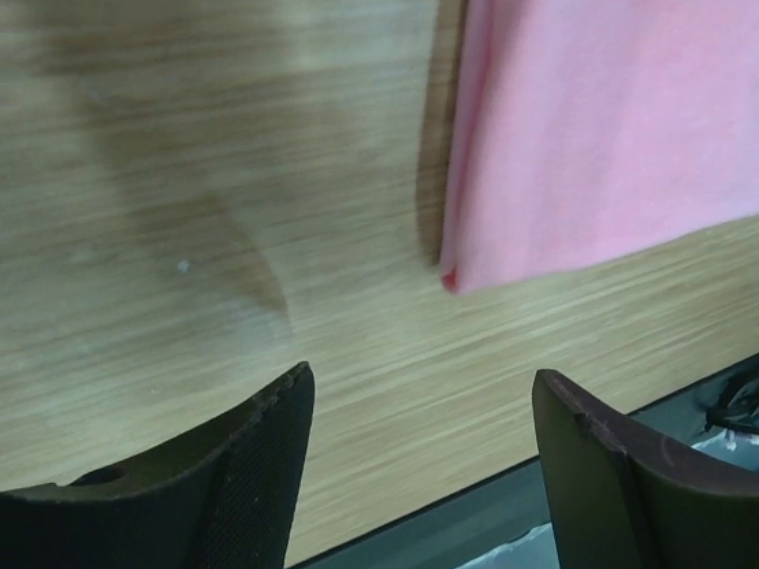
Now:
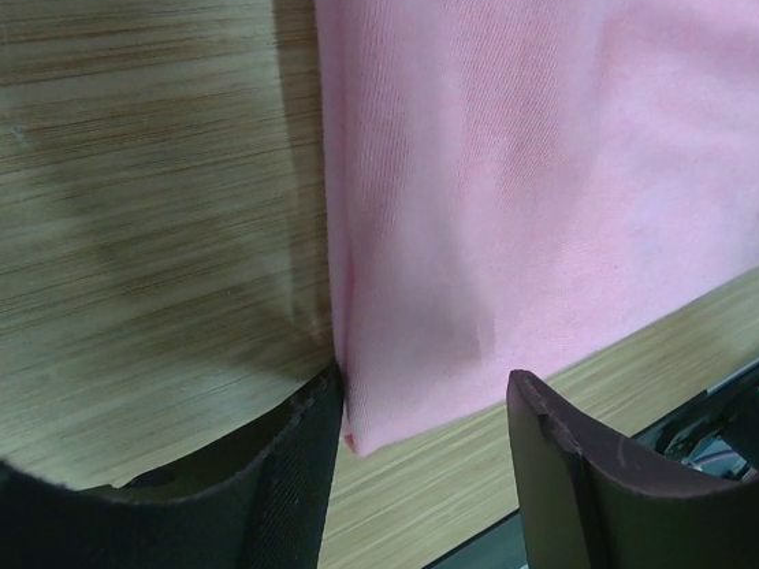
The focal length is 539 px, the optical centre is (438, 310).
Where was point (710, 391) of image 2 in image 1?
out of view
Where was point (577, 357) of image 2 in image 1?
[673, 238]
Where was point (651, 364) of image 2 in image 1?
[731, 292]
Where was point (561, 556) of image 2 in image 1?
on the gripper
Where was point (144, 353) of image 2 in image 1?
[286, 126]
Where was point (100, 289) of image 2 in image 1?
[262, 36]
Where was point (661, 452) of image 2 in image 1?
[725, 405]
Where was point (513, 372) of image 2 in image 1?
on the gripper
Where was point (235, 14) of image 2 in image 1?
out of view
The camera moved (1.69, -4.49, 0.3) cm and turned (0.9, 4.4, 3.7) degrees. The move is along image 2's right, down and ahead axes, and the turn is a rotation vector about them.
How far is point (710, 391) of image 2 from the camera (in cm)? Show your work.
Same point in image 1: out of view, so can't triangulate
Estimated depth: about 41.2 cm
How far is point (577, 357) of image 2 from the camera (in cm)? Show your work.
Same point in image 1: (673, 238)
Lens distortion: small
Corrected for the turn = (673, 238) rotated by (-0.9, -4.4, -3.7) degrees = (620, 235)
Disparity in y = 235 - 357 = -122 px
Pixels from centre = 235 - 310 = -75 px
Depth = (focal length * move down - pixels from centre * move ahead) / disparity = (539 * (-4.49) - (-75) * 0.3) / (-122) = (-2420.11 - (-22.5)) / (-122) = -2397.61 / (-122) = 19.7 cm
